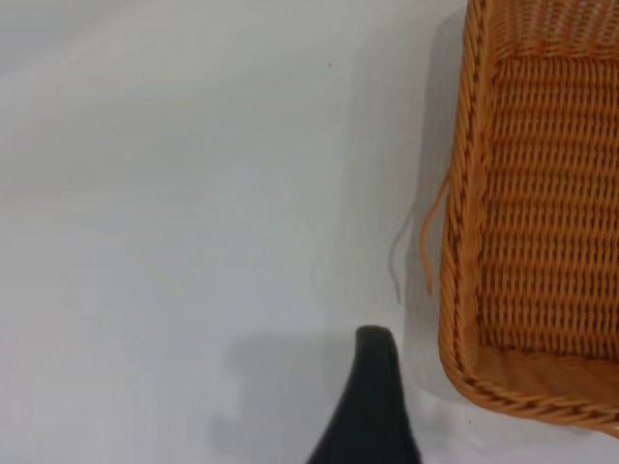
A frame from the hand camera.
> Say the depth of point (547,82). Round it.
Approximately 46cm.
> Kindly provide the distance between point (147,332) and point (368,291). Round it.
Approximately 17cm.
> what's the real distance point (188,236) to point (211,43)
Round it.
Approximately 16cm.
